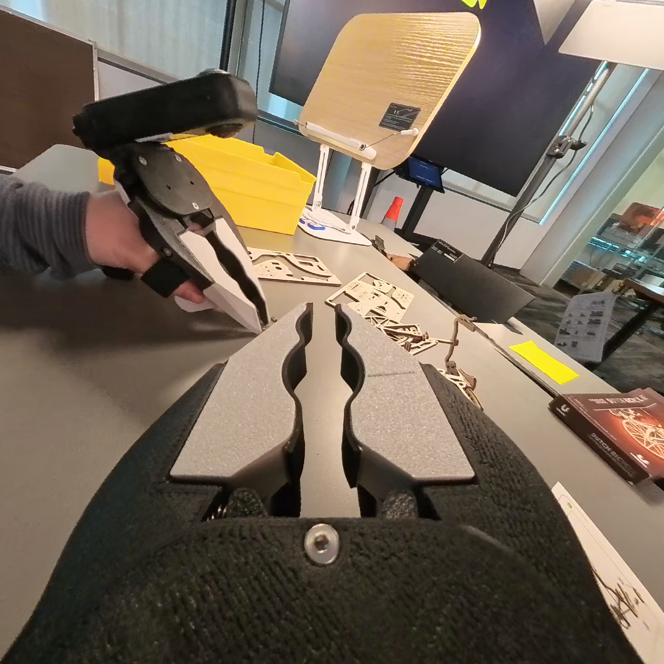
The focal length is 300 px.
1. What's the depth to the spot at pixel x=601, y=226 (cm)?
Around 432.4cm.
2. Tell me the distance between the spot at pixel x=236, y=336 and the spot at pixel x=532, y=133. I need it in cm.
About 229.8cm, straight-line.
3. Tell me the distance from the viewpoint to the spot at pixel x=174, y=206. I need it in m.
I'd say 0.215m.
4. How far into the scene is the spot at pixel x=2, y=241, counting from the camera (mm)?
I'd estimate 202mm.
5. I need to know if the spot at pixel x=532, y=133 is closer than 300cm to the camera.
Yes.
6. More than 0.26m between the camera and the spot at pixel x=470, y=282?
Yes.
